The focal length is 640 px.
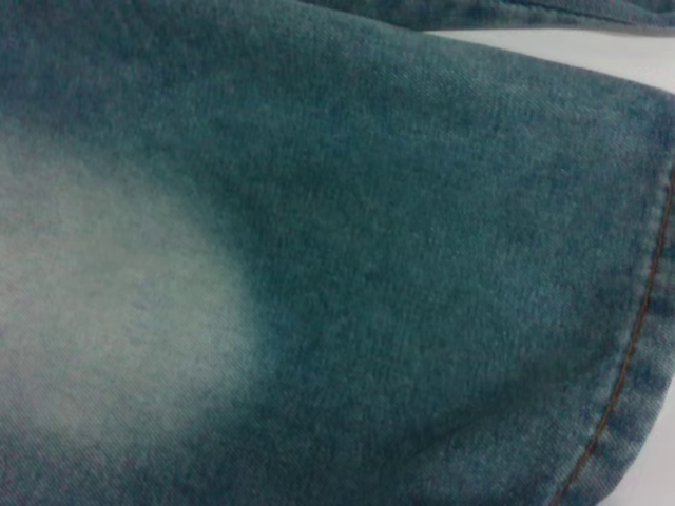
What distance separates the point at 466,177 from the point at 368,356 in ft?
0.232

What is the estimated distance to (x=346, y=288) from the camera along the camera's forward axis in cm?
21.2

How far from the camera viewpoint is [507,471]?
0.196m

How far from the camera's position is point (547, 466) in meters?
0.195

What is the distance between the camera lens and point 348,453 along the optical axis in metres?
0.199

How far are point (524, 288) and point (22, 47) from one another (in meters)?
0.196

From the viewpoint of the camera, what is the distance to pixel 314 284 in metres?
0.213

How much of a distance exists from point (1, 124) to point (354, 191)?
0.423ft

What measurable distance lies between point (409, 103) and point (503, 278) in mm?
68

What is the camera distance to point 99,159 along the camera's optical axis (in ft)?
0.750

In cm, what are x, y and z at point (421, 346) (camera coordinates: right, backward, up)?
(2.5, -20.4, -2.9)

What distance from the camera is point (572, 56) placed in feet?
0.738

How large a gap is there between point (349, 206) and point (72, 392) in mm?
110

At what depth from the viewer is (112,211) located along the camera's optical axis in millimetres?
224

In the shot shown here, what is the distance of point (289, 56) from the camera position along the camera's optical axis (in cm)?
22.4

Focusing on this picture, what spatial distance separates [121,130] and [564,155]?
0.155m

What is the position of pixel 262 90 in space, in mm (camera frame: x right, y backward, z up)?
(-29, -228, 59)

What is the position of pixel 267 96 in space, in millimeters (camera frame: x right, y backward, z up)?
(-27, -228, 56)
